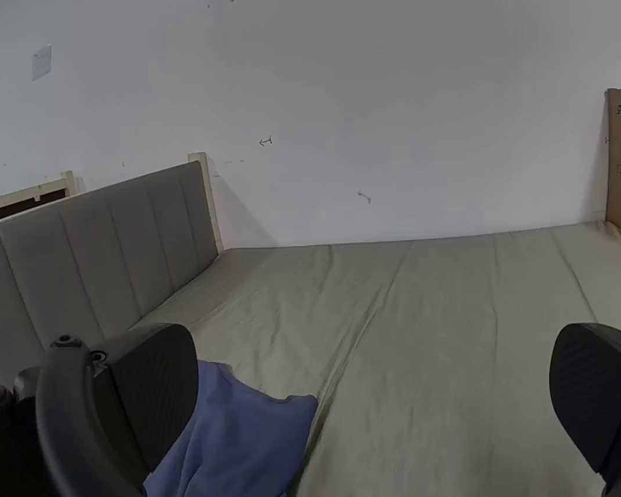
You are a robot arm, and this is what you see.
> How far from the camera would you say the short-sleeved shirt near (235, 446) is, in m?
About 0.452 metres
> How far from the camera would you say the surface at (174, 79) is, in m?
About 1.135 metres
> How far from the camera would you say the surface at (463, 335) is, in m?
About 0.606 metres
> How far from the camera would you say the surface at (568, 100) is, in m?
About 0.802 metres
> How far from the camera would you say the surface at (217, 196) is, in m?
About 1.263 metres
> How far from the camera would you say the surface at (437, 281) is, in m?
About 0.817 metres
